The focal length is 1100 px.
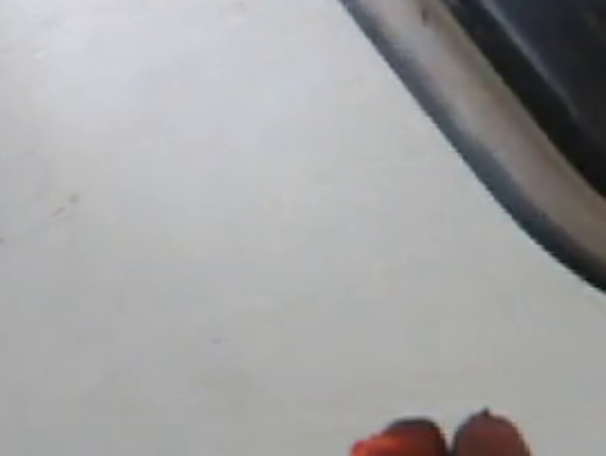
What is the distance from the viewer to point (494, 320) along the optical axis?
0.750 feet

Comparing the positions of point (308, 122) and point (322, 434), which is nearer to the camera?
point (308, 122)

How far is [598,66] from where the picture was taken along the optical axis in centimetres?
18.8

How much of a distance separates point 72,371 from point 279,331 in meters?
0.061

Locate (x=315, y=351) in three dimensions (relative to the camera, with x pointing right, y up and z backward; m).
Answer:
(0.003, -0.028, -0.251)

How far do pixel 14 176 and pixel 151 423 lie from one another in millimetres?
69

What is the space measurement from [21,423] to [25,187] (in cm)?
7.0

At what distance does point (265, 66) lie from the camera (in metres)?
0.225

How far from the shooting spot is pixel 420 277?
9.11 inches

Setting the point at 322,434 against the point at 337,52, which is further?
the point at 322,434

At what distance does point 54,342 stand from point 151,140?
0.218 feet

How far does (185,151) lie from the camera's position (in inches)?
9.52

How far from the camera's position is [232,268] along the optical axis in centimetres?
25.0

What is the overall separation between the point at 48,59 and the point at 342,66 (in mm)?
68

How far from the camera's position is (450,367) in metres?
0.238

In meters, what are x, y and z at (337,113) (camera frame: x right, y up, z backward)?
(0.007, 0.023, -0.223)

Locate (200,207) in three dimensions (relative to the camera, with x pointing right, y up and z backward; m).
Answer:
(-0.022, 0.004, -0.247)

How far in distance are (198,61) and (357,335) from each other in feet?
0.224

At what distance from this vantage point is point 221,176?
24.1 cm

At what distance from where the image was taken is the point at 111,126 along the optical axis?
0.809ft
